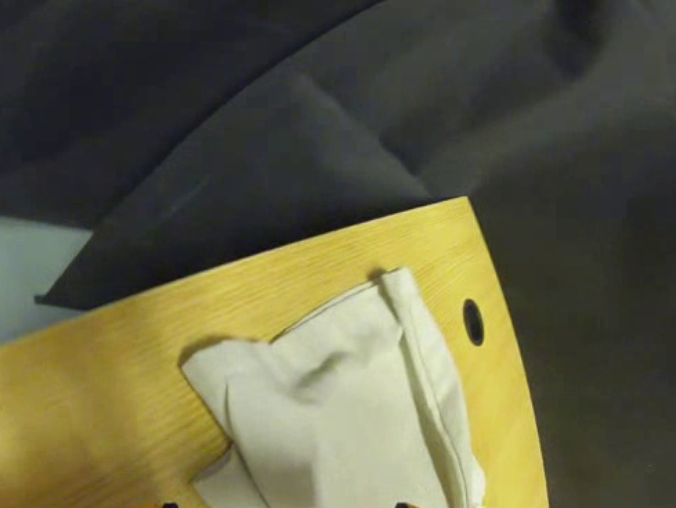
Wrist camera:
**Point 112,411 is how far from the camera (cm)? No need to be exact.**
Looks like 16 centimeters.

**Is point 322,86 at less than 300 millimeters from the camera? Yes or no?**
No.

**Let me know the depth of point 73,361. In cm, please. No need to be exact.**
I'd estimate 16 centimeters.

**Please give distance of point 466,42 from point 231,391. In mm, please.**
It comes to 437 millimeters.

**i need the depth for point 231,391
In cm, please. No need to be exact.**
Approximately 20 centimeters.

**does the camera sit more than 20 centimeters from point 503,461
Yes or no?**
Yes.

